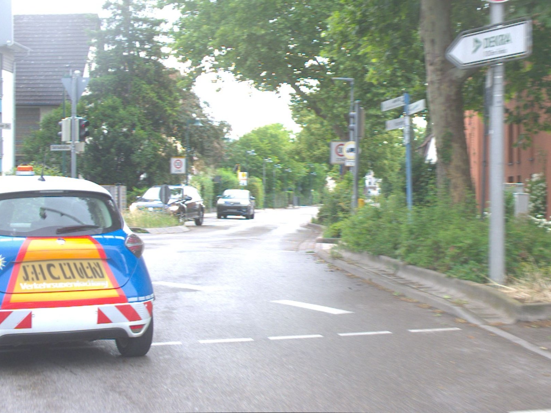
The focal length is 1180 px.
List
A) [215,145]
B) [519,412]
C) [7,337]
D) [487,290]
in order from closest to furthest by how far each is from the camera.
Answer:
[519,412], [7,337], [487,290], [215,145]

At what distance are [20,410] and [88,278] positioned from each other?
4.30 feet

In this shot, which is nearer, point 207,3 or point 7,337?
point 7,337

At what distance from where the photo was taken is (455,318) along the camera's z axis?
12.5 meters

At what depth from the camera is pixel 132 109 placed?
6208 centimetres

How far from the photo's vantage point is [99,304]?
8838 mm

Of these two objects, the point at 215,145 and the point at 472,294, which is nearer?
the point at 472,294

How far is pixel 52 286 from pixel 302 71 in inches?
1648

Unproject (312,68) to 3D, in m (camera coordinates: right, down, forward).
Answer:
(1.56, -5.75, 49.39)

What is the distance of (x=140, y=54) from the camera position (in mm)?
64968

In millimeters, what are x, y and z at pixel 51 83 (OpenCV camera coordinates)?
(-12608, -6885, 66412)

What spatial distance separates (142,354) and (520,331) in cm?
379

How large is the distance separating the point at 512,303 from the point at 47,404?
5436mm

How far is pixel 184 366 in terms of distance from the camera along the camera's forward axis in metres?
9.30

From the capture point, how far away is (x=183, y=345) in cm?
1061

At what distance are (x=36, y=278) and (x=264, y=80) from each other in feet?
117

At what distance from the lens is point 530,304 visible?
11.9m

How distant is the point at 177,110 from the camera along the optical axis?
210 feet

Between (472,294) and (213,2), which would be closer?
(472,294)

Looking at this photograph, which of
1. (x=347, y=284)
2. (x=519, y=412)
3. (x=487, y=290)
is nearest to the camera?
(x=519, y=412)

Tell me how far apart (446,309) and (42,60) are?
5763 cm

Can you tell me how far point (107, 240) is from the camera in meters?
9.09

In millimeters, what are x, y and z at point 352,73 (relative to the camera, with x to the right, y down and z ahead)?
(2682, -4596, 40943)
